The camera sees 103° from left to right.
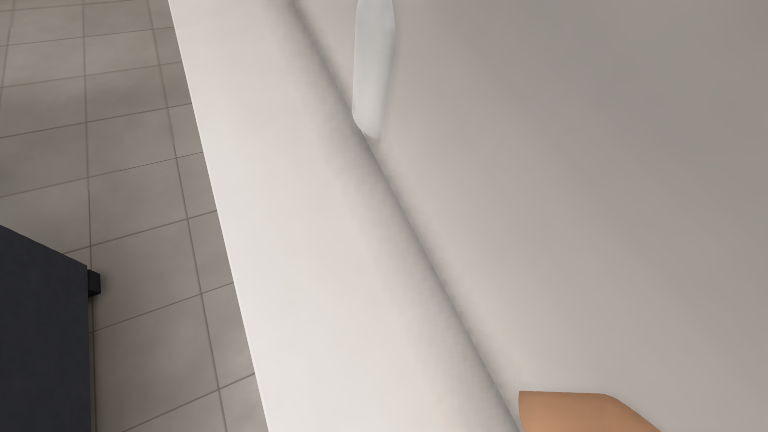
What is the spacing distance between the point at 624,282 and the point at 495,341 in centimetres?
10.3

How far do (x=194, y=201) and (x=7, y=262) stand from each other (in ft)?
1.674

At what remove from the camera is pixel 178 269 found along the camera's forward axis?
1037mm

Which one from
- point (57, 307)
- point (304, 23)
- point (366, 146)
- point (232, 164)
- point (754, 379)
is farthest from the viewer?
point (57, 307)

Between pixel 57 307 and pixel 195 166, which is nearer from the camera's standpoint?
pixel 57 307

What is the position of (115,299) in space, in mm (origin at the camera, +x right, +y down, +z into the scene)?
(-851, 265, 969)

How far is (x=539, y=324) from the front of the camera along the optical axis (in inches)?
5.66

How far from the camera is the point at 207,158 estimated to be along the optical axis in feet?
0.862

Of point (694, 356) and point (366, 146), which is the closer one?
point (694, 356)

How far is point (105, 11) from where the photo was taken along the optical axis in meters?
1.625

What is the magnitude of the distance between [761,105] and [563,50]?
4.8 centimetres

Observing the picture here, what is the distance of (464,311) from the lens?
212 mm

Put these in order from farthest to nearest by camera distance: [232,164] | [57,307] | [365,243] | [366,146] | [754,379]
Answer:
[57,307], [366,146], [232,164], [365,243], [754,379]

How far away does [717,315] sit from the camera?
0.079 metres

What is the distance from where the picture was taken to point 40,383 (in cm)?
68.3

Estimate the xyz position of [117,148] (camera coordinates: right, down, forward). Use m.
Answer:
(-1.075, -0.272, 1.234)

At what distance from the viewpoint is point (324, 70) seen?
1.101 feet

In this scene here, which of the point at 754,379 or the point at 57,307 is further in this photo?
the point at 57,307

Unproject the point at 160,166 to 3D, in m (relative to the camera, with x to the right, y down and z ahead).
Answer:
(-0.890, -0.197, 1.218)

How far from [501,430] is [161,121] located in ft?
5.345

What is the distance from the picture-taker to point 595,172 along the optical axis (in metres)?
0.096

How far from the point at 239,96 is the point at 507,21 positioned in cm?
27.3

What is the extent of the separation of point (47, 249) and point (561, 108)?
3.990 ft
